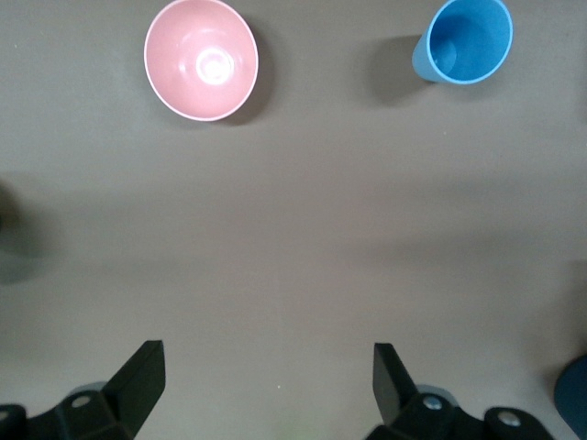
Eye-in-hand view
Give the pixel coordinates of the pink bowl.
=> <200, 60>
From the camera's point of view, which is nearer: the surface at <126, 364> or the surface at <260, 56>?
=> Pretty sure it's the surface at <126, 364>.
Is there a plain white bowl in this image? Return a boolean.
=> False
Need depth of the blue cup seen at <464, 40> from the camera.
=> 421 mm, roughly.
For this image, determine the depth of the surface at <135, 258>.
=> Estimated at 546 mm.
